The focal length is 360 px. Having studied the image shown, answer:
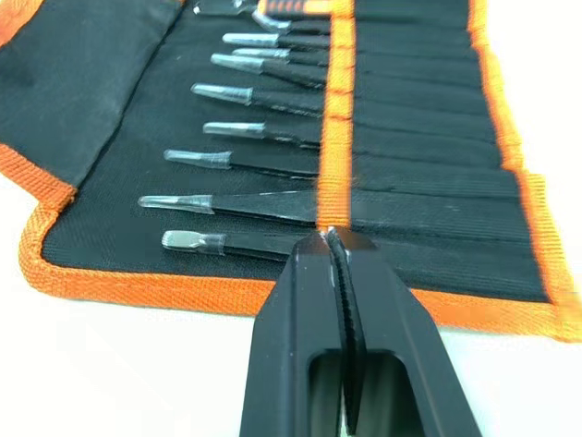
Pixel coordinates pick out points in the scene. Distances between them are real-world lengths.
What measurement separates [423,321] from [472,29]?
0.16 m

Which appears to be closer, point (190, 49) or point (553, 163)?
point (553, 163)

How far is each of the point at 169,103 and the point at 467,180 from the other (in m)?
0.12

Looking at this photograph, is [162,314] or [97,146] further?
[97,146]

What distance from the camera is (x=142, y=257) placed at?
108 mm

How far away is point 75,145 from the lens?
129 mm

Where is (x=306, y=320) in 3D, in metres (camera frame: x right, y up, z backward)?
(0.003, -0.017, -0.061)

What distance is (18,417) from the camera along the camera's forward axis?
0.09 metres

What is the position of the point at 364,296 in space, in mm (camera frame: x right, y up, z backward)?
(13, -14, -66)

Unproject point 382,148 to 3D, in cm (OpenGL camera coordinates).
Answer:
(3.3, 2.5, -13.0)

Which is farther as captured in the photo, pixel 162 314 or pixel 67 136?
pixel 67 136

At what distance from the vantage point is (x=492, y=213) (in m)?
0.12

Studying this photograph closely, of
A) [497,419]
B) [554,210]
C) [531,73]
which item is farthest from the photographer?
[531,73]

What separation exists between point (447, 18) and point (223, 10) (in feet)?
0.35

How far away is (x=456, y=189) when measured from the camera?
0.394 feet

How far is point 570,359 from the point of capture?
9.5 cm

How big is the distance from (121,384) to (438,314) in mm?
87

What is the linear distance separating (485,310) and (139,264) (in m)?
0.10

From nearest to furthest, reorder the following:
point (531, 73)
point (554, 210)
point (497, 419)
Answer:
1. point (497, 419)
2. point (554, 210)
3. point (531, 73)

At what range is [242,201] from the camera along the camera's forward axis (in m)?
0.12

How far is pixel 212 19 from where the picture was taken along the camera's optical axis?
174 mm

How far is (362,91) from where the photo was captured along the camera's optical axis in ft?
0.48

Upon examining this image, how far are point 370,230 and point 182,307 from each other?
6.0 centimetres
